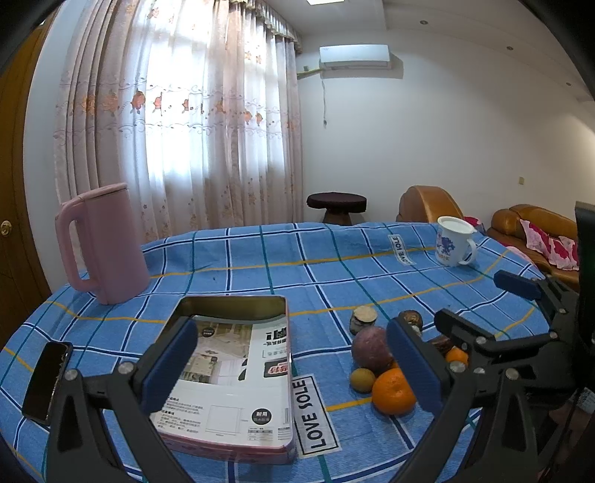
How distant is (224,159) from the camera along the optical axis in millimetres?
1338

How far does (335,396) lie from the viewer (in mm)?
195

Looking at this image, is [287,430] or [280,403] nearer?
[287,430]

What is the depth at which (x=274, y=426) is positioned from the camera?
6.49 inches

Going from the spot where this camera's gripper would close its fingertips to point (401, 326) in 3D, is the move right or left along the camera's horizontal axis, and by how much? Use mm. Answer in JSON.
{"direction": "right", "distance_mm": 52}

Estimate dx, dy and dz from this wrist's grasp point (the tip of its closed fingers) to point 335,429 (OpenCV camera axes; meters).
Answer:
(0.040, 0.125, 0.028)

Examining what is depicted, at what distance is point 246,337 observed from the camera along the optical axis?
0.28 metres

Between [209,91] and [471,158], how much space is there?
2.65 metres

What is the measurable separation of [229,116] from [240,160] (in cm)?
35.3

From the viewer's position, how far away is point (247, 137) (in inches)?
62.95

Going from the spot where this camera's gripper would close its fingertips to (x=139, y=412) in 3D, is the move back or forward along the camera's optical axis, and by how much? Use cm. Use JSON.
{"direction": "back", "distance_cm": 8.7}

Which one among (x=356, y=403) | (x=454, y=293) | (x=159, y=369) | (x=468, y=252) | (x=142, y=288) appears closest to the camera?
(x=159, y=369)

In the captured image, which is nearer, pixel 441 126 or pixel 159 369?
pixel 159 369

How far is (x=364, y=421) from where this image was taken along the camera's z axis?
163 millimetres

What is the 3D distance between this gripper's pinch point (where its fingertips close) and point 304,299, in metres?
0.23

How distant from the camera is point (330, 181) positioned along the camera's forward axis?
2531 mm

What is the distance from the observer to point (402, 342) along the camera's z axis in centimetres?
8.9

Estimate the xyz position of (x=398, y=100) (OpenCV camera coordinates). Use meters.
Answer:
(1.180, -1.691, 1.871)

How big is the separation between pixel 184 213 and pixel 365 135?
206.5 centimetres

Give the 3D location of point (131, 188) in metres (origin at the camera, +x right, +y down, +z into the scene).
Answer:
(-0.751, -0.308, 0.846)

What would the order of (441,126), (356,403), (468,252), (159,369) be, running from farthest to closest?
(441,126)
(468,252)
(356,403)
(159,369)

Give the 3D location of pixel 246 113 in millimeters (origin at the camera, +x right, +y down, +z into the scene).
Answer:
(-346, -1101, 1510)

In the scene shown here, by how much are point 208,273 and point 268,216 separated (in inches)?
70.72

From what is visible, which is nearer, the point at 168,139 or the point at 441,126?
the point at 168,139

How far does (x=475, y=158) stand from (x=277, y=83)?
2292 millimetres

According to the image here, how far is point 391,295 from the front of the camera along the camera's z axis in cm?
35.5

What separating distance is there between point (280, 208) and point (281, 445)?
2.17 meters
